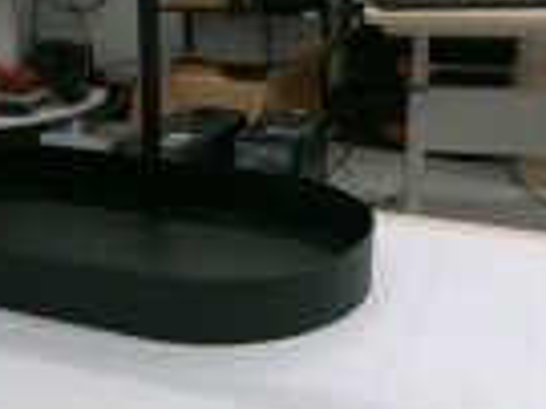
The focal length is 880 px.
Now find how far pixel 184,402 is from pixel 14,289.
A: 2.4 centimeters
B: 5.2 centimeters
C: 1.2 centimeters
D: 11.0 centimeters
D: 11.0 centimeters
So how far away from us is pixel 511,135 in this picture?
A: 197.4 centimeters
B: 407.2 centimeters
A: 197.4 centimeters
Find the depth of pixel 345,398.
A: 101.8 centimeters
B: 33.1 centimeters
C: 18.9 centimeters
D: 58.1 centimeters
B: 33.1 centimeters
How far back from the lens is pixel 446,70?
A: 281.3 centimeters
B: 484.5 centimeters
A: 281.3 centimeters
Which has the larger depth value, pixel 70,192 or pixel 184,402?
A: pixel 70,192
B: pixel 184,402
A: pixel 70,192
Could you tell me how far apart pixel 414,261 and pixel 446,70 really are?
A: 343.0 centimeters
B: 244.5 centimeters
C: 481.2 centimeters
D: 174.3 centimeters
B: 244.5 centimeters
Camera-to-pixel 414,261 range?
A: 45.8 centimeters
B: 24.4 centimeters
A: 45.8 centimeters
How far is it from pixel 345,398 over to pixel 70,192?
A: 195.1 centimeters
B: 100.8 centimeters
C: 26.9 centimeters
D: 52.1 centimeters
C: 26.9 centimeters
